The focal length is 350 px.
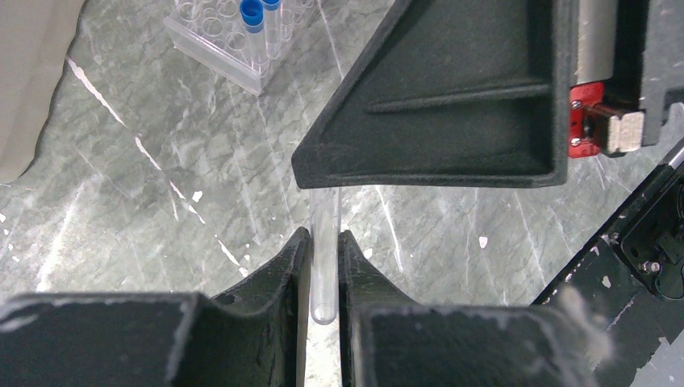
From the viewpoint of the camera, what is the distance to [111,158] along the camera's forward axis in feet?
0.839

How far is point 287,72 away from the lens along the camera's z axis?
290 mm

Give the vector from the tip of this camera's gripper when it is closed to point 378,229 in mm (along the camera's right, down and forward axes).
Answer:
(37, 11, 141)

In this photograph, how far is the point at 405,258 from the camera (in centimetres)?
29.3

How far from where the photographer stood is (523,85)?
0.281ft

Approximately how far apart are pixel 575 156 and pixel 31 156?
31.1cm

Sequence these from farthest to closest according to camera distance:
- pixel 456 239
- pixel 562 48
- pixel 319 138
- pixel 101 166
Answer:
pixel 456 239
pixel 101 166
pixel 319 138
pixel 562 48

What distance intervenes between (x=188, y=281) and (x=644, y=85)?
0.888 ft

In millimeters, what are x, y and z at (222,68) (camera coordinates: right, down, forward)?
(-93, -99, 270)

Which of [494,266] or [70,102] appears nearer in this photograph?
[70,102]

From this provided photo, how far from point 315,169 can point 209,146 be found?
0.604 feet

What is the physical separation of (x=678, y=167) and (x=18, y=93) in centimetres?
56.9

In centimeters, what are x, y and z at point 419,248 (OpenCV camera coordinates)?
(6.6, 4.5, 29.6)

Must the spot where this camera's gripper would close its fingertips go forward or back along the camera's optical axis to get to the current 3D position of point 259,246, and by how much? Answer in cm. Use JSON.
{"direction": "forward", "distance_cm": 12.1}

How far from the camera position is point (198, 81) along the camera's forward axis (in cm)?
27.5

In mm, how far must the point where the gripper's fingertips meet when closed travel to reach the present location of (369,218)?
144

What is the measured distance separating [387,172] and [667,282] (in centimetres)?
38.3

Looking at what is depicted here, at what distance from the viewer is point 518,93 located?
0.085 metres

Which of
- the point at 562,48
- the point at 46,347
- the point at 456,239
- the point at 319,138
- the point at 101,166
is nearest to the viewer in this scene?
the point at 46,347

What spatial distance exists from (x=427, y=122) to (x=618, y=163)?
356 millimetres

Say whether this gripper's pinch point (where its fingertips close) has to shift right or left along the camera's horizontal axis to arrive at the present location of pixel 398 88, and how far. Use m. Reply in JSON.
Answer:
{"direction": "right", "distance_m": 0.023}

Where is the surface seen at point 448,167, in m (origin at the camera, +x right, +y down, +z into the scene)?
(0.032, -0.008, 0.103)

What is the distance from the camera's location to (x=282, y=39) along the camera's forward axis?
28.3 centimetres

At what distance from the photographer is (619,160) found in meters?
0.349

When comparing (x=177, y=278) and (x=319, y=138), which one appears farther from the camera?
(x=177, y=278)

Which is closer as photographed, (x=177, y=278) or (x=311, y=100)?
(x=177, y=278)

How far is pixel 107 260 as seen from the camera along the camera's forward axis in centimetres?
24.8
